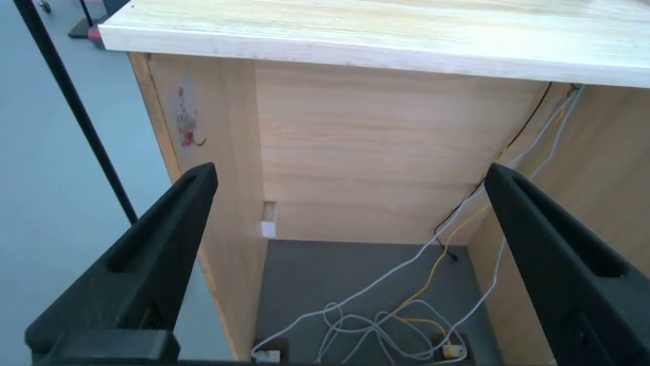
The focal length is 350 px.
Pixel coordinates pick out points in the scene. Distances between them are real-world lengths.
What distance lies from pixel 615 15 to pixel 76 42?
8.642 ft

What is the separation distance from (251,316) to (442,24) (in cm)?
88.7

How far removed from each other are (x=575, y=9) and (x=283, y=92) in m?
0.622

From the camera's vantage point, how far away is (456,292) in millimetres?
1194

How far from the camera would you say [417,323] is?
1.120 meters

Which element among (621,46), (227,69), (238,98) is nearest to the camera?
(621,46)

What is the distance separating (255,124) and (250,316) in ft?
1.648

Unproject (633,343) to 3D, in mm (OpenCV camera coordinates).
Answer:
(61, 32, 70)

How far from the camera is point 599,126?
2.534 ft

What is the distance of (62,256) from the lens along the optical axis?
4.052 ft

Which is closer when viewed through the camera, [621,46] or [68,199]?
[621,46]

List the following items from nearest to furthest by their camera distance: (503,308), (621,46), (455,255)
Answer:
(621,46), (503,308), (455,255)

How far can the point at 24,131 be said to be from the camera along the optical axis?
160.2 cm

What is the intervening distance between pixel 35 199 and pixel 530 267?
1.711 meters

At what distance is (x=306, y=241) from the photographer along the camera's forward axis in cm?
128.2

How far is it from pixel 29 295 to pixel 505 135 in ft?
4.999

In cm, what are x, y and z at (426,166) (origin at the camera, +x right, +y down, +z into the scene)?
(30.0, -5.0, 103.8)

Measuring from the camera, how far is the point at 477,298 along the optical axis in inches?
46.68

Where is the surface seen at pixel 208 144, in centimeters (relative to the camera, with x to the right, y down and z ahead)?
(-15.7, -5.2, 48.4)

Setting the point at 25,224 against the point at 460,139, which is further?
the point at 25,224

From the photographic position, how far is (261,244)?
1.098m

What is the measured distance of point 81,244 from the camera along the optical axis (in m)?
1.266

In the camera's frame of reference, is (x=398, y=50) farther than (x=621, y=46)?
No
